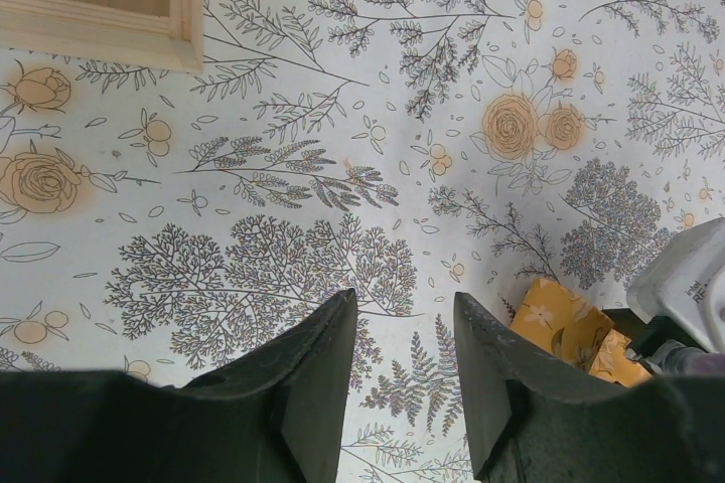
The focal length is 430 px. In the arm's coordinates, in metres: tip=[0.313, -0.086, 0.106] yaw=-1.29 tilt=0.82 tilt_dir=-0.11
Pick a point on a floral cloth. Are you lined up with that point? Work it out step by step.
Floral cloth: at (410, 150)
Spot straight below the gripper: (337, 259)
Offset right in the image ≈ 0.042 m
Offset up in the image ≈ 0.060 m
Image right, in the arm's axes = (cos(yaw), sin(yaw)) = (cos(-1.29), sin(-1.29)) = (0.277, -0.961)
Image up, in the arm's axes = (-sin(yaw), cos(yaw)) = (0.961, 0.277)
Move = offset right × image right + offset up × image up = 0.042 × (0.277, -0.961) + 0.060 × (0.961, 0.277) = (0.069, -0.024) m
Target = tip + move = (0.313, -0.086) + (0.069, -0.024) = (0.382, -0.110) m
Distance to move = √(0.069² + (-0.024)²) = 0.073 m
Lined up (within 0.02 m)? 0.073 ≥ 0.02, so no
